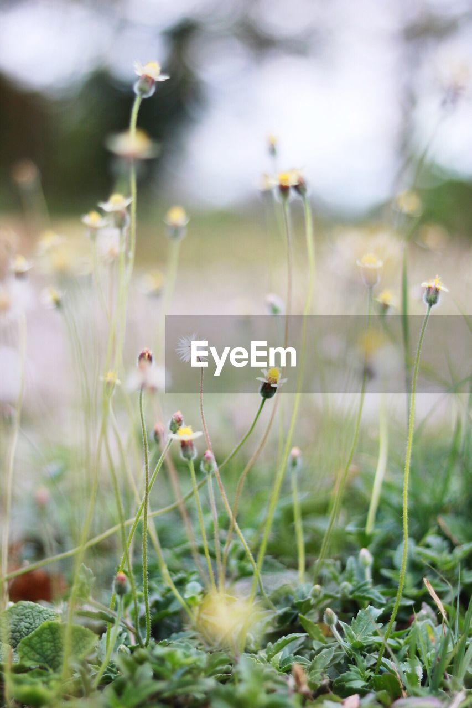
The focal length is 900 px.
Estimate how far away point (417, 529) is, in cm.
50.8
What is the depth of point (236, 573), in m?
0.451
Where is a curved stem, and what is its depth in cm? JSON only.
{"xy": [404, 500], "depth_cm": 37.7}
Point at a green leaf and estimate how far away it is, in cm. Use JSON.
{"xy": [53, 645], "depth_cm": 36.1}
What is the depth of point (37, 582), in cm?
49.8
